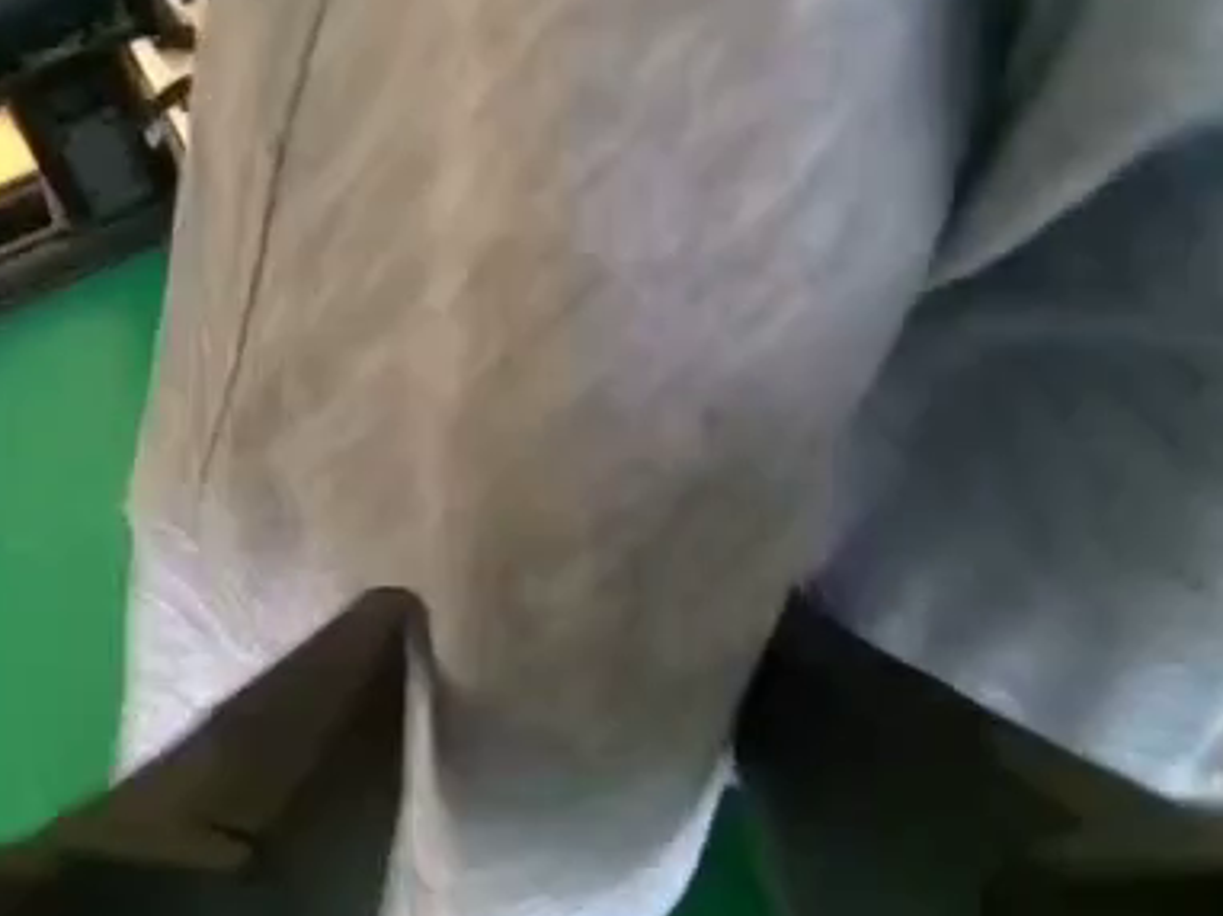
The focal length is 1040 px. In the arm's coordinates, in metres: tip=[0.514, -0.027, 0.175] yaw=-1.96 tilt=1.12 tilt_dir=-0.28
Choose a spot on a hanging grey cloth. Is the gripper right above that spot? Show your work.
Hanging grey cloth: pixel (581, 731)
Going straight down, the gripper lands at: (561, 648)
Gap right in the image ≈ 0.001 m
Gap up in the image ≈ -0.008 m
Image right, in the arm's axes = (cos(yaw), sin(yaw)) = (cos(-1.96), sin(-1.96)) = (-0.379, -0.925)
Image up, in the arm's axes = (-sin(yaw), cos(yaw)) = (0.925, -0.379)
Move = gap right · image right + gap up · image up = 0.001 · (-0.379, -0.925) + (-0.008) · (0.925, -0.379) = (-0.008, 0.002) m
New position = tip + move = (0.514, -0.027) + (-0.008, 0.002) = (0.506, -0.025) m
Distance to move = √((-0.008)² + 0.002²) = 0.008 m
Lined up (within 0.02 m)? 0.008 < 0.02, so yes
